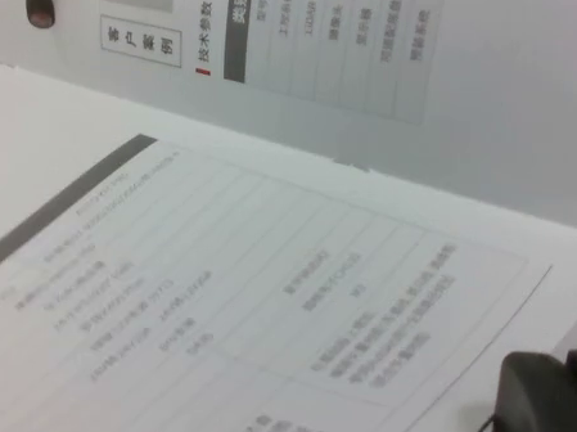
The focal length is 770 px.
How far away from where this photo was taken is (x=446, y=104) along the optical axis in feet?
0.665

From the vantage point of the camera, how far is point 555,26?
7.37 inches

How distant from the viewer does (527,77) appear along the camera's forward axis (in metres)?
0.192

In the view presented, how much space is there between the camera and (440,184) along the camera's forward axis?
0.682 ft

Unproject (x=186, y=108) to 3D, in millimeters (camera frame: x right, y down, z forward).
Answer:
(-32, -34, 245)

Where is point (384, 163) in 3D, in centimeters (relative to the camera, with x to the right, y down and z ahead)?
(2.6, -1.4, 21.4)

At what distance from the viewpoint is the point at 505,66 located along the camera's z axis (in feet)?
0.636

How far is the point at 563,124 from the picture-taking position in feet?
0.621

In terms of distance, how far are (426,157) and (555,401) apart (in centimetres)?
11.9

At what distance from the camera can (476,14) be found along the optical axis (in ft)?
0.642

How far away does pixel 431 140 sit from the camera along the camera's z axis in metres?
0.206

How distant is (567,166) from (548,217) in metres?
0.014

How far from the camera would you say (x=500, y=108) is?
7.72 inches

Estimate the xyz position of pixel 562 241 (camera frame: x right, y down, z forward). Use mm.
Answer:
(66, 6, 191)
